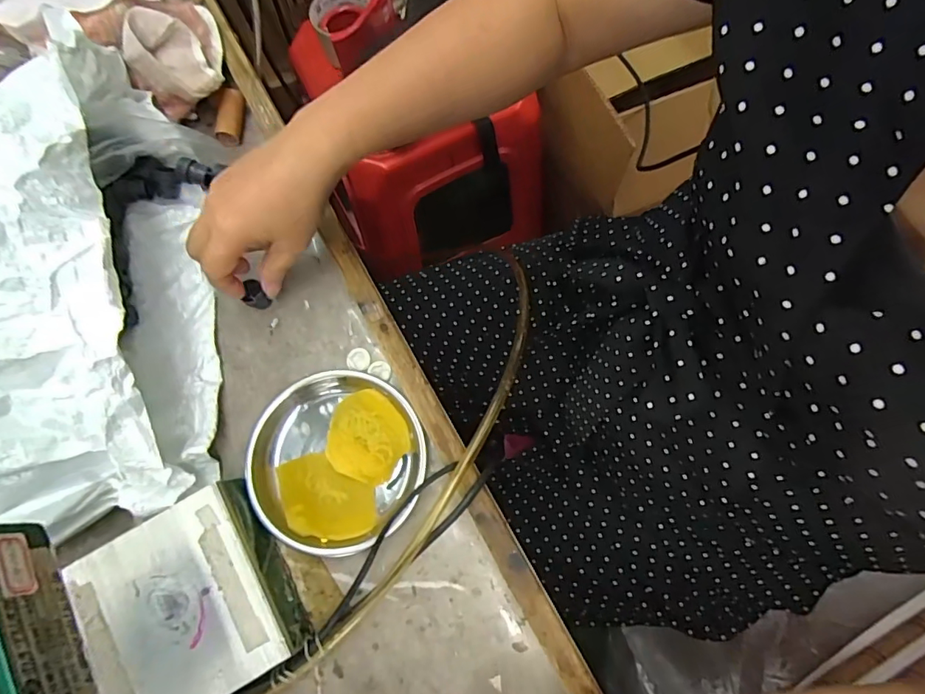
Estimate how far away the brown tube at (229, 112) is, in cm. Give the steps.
Opposite edges: (236, 88), (225, 144)
True size ≈ 5.2 cm
Apparent size = √((236 − 225)² + (144 − 88)²) = 57 px
Focal length ≈ 500 px
Distance = focal length × true size / apparent size = 500 × 5.2 / 57 = 45.6 cm
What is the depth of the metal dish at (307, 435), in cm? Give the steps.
Opposite edges: (336, 370), (336, 557)
True size ≈ 14.1 cm
Apparent size = 557 − 370 = 187 px
Distance = focal length × true size / apparent size = 500 × 14.1 / 187 = 37.7 cm
